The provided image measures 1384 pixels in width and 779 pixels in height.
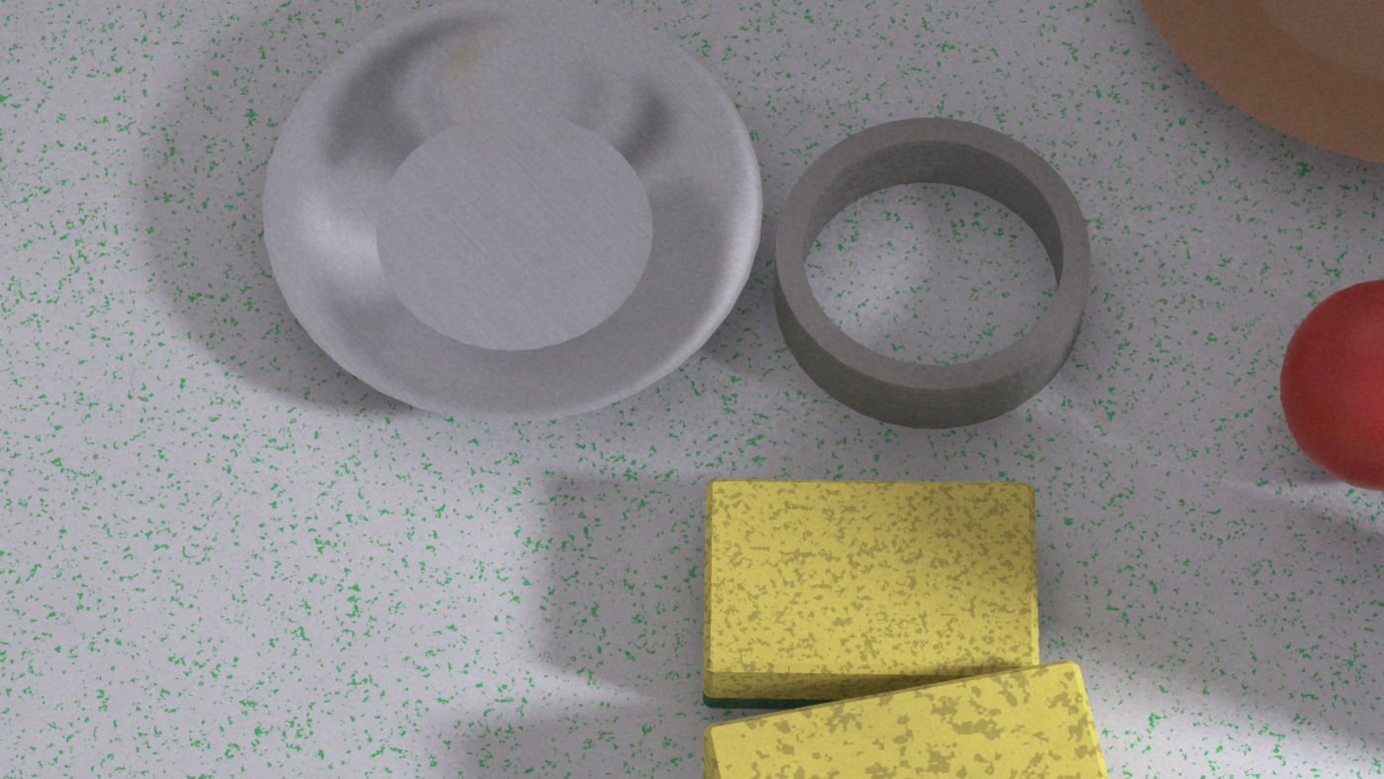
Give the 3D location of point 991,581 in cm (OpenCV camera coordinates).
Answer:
(8.4, 5.4, 132.0)

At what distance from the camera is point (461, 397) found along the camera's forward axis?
1359 millimetres

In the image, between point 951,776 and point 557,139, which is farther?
point 557,139

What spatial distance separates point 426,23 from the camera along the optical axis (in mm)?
1419

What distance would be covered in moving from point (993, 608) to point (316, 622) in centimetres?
19.2

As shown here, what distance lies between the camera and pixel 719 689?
131.9 centimetres

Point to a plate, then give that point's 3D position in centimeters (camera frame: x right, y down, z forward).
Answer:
(512, 209), at (-5.3, -5.4, 140.5)

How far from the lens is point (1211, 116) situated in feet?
4.680

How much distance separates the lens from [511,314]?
138.7cm

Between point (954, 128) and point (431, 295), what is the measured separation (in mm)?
162

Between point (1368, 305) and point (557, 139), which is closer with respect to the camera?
point (1368, 305)

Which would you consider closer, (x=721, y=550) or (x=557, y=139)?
(x=721, y=550)

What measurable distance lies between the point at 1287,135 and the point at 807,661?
0.241m

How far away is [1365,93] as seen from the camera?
55.97 inches

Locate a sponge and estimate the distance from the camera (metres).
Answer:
[863, 587], 1.319 metres

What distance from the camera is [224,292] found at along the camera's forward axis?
1395 millimetres

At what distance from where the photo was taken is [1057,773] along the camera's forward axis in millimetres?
1278

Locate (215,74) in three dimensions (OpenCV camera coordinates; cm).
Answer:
(-14.4, -9.5, 143.2)

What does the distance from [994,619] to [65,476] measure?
0.273 m
